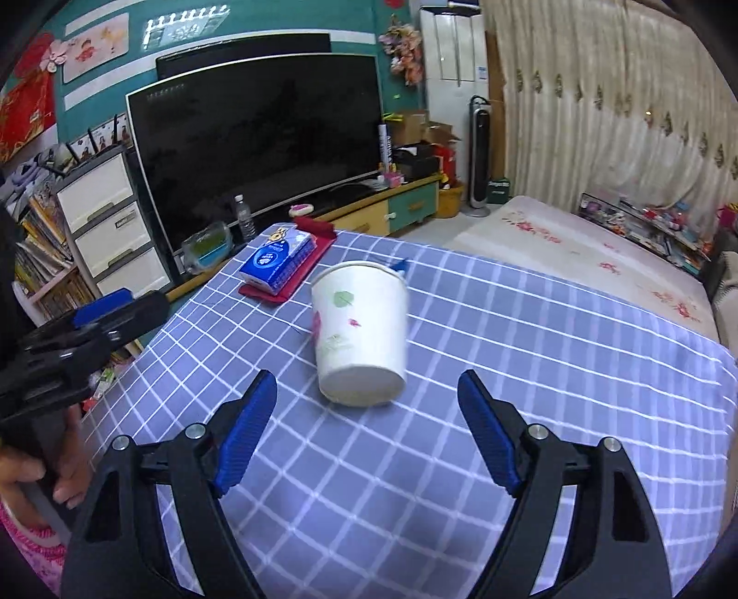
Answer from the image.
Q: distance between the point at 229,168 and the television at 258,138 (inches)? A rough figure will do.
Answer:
9 in
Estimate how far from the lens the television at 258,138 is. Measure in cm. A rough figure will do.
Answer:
119 cm
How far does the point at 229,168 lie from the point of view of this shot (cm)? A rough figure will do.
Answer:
116 cm
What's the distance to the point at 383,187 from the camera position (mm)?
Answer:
1596 mm
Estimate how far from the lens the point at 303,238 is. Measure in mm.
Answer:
302 mm
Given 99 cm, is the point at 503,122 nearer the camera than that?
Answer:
no
